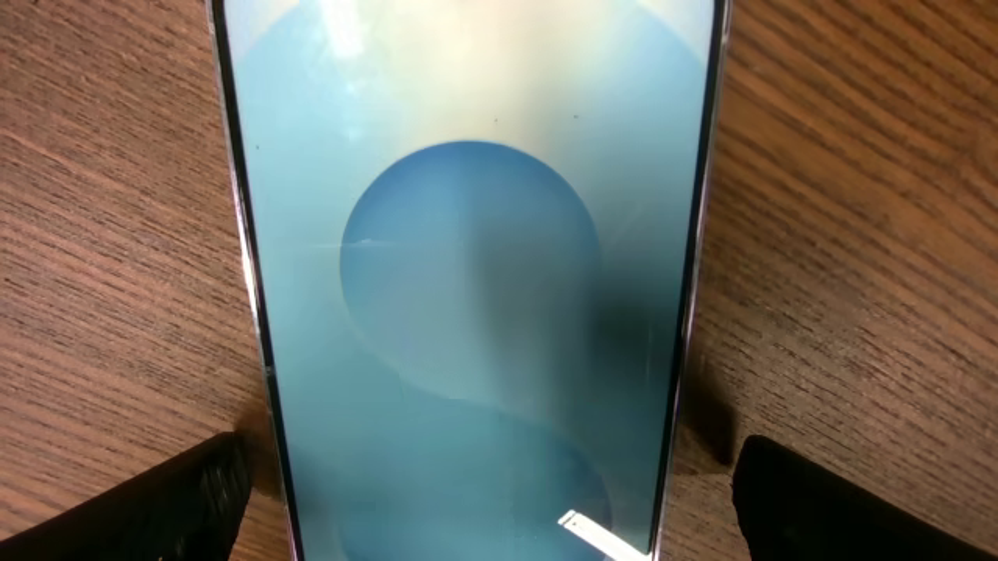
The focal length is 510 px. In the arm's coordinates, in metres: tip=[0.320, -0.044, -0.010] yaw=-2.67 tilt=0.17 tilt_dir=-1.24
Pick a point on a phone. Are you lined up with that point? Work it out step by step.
Phone: at (470, 134)
Spot straight below the gripper: (494, 458)
Offset right in the picture ≈ -0.005 m
Offset up in the picture ≈ 0.059 m
Picture right, in the arm's axes = (cos(yaw), sin(yaw)) = (cos(-2.67), sin(-2.67)) = (-0.891, -0.454)
Picture up, in the arm's axes = (-sin(yaw), cos(yaw)) = (0.454, -0.891)
Move = offset right × picture right + offset up × picture up = -0.005 × (-0.891, -0.454) + 0.059 × (0.454, -0.891) = (0.031, -0.050) m
Goal = tip + move = (0.320, -0.044) + (0.031, -0.050) = (0.351, -0.094) m
Length of the move = √(0.031² + (-0.050)²) = 0.059 m
Lined up (within 0.02 m)? 0.059 ≥ 0.02, so no
